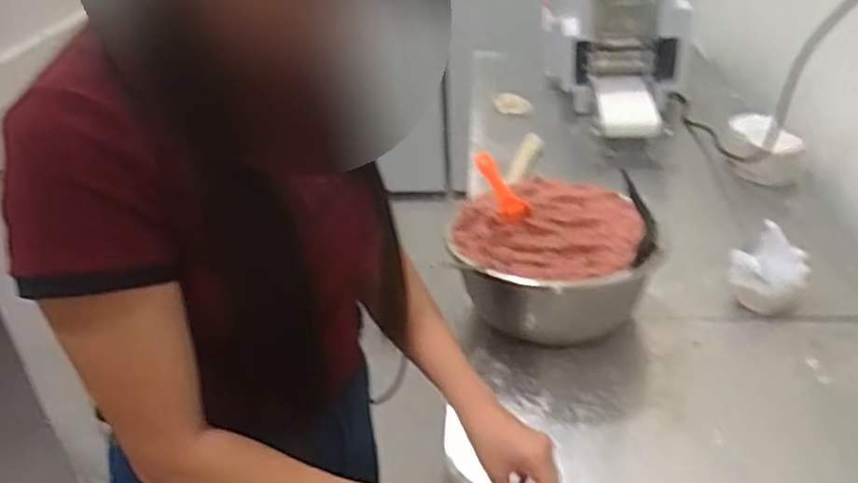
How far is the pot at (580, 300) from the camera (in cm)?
97.4
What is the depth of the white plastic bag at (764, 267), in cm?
99.4
